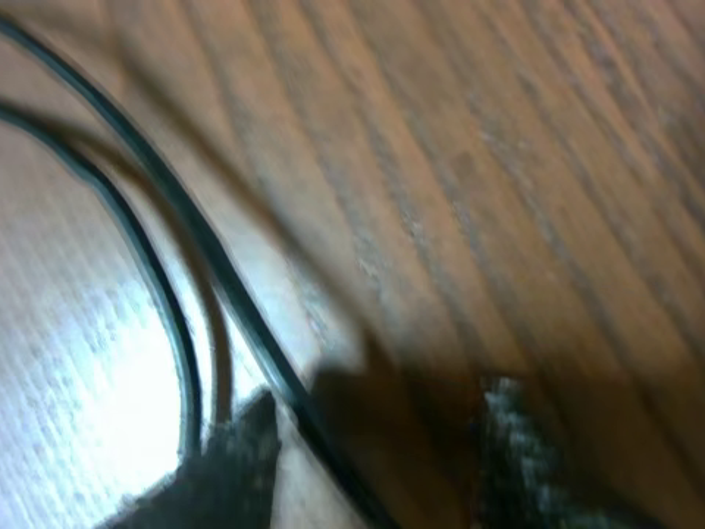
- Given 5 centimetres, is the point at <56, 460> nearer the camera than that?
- No
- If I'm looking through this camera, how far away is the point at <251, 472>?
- 8.6 centimetres
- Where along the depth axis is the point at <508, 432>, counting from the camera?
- 7.8 centimetres
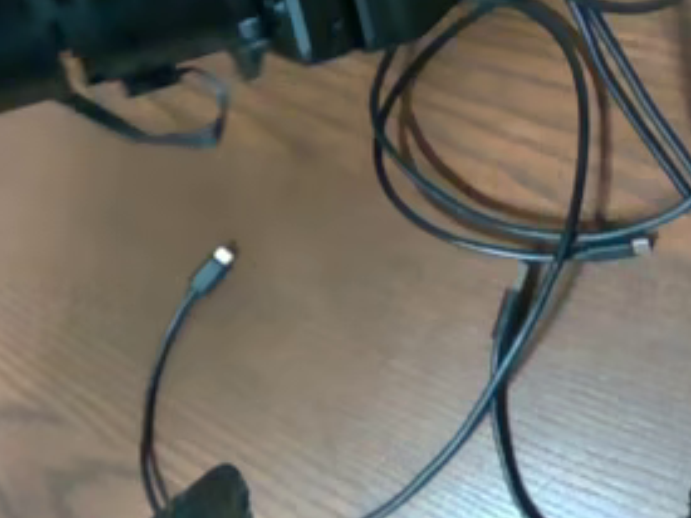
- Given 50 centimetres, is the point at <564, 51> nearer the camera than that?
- Yes
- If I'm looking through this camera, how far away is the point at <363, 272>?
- 39.5 centimetres
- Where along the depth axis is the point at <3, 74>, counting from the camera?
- 21.8 centimetres
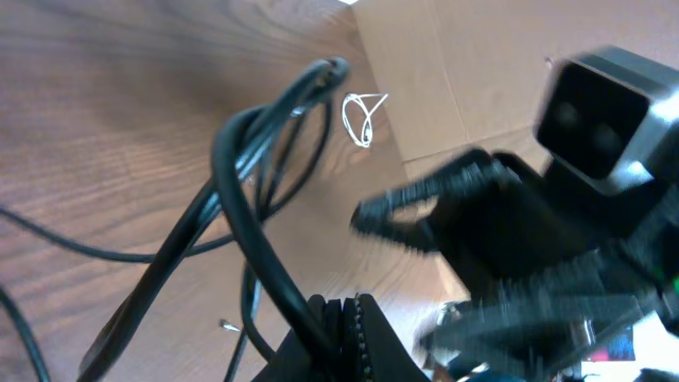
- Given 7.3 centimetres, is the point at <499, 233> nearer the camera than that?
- No
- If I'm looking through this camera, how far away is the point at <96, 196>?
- 27.6 centimetres
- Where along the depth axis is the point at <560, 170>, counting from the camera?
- 17.0 centimetres
